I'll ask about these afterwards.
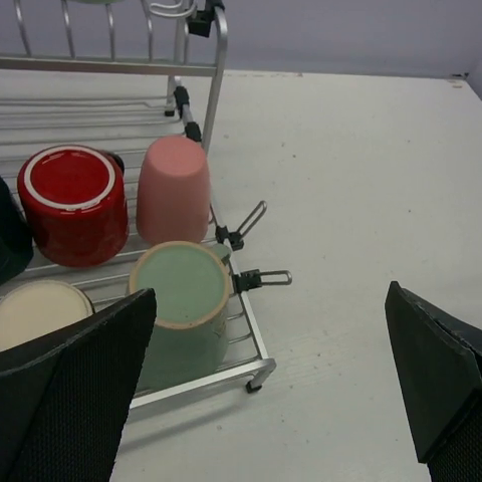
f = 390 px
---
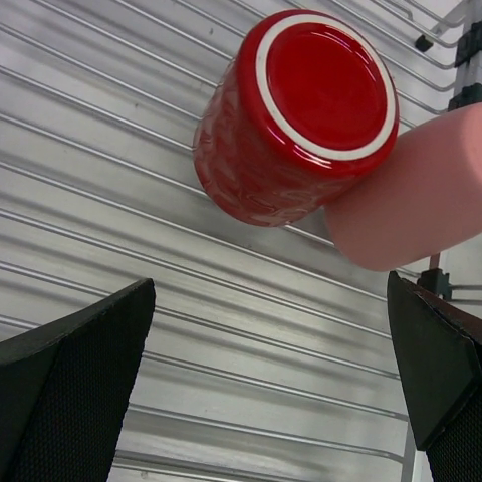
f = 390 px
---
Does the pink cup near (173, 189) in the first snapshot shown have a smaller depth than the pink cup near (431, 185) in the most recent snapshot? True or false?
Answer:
false
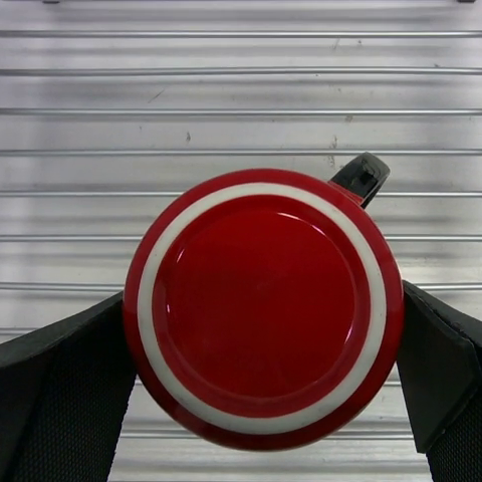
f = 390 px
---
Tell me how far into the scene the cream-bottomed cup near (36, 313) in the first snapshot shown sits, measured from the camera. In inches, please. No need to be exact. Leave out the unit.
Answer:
11
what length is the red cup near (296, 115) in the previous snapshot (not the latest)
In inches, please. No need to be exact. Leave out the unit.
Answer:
4
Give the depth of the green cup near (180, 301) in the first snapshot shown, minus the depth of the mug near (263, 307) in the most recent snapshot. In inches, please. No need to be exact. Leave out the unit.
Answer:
7
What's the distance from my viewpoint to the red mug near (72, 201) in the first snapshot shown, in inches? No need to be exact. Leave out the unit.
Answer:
13
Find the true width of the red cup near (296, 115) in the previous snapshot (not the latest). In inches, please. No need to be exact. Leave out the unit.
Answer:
3
